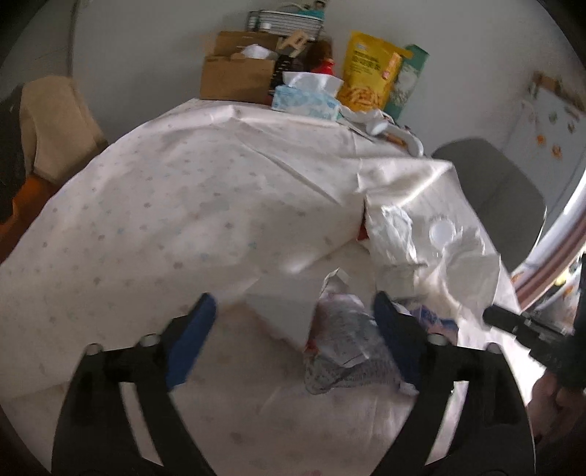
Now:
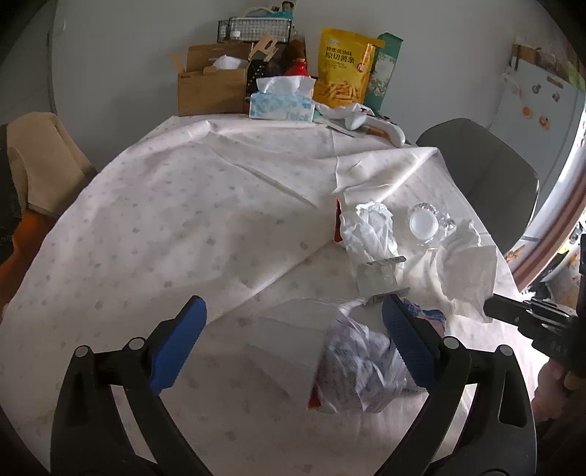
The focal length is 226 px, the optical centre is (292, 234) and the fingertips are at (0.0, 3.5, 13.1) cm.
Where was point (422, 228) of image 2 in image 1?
[440, 238]
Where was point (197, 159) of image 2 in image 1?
[218, 142]
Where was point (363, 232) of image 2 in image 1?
[389, 234]
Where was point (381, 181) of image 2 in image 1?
[400, 188]
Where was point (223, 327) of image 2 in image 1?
[240, 317]
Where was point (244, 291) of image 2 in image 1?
[262, 281]
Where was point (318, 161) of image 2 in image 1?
[341, 160]
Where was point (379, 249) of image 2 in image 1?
[402, 253]
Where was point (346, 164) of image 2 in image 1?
[368, 166]
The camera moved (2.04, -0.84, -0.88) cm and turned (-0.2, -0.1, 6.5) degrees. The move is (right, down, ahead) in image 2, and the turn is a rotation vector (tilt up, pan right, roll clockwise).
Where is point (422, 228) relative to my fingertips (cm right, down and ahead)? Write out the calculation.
Match in image 1: (440, 238)
Lens distortion: too large to triangulate
Depth ≈ 21.1 cm
Right of the camera ≈ 13.7 cm
Down from the camera ≈ -0.7 cm
Offset = (right, down, depth) - fingertips = (13.7, -0.7, 21.1) - (0.0, 3.5, 13.1) = (13.7, -4.2, 8.0) cm
Between the fingers? no
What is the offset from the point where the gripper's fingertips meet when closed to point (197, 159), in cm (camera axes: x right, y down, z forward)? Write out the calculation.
Match in image 1: (218, 142)
Lens distortion: too large to triangulate
Depth ≈ 29.9 cm
Right of the camera ≈ -14.0 cm
Down from the camera ≈ -11.1 cm
Offset = (right, down, depth) - fingertips = (-14.0, -11.1, 29.9) - (0.0, 3.5, 13.1) = (-14.0, -14.6, 16.8) cm
Between the fingers? no
